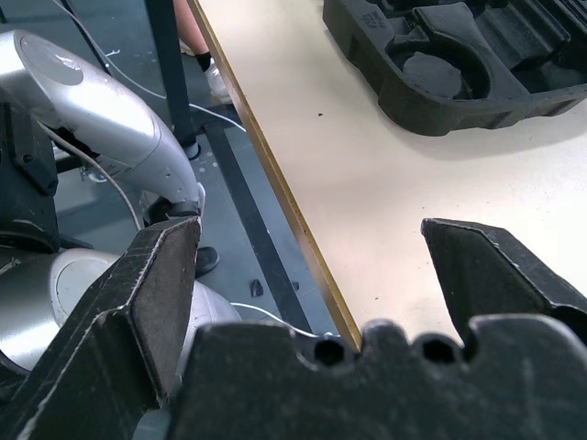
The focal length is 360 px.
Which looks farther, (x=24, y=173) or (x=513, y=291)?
(x=24, y=173)

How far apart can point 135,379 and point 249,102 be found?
0.154m

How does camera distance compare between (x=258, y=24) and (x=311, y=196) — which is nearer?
(x=311, y=196)

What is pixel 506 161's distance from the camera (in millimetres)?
188

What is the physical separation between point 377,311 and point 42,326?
21.2 cm

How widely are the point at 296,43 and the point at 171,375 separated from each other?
0.199 meters

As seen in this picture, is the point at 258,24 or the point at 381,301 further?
the point at 258,24

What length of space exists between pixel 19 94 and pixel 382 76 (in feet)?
1.052

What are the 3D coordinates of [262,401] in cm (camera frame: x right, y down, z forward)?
(-0.3, 2.2, 4.2)

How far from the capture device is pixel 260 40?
214 millimetres

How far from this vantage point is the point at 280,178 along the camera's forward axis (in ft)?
0.559

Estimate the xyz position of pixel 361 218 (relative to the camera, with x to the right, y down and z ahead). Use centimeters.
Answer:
(3.3, 0.1, 16.3)

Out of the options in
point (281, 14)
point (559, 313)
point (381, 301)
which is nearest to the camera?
point (559, 313)

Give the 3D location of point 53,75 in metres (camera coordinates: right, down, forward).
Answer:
(-0.217, -0.129, 0.334)

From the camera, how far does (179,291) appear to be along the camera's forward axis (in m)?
0.084

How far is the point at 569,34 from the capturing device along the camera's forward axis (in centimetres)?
21.1

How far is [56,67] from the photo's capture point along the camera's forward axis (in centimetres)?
33.9

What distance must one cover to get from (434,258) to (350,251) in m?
0.055

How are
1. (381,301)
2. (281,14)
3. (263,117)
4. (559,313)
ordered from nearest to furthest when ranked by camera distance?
(559,313)
(381,301)
(263,117)
(281,14)

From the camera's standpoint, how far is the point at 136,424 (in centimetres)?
6.1

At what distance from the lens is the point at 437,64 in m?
0.192

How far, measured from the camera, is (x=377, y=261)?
0.504ft

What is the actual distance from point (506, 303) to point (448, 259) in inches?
0.96
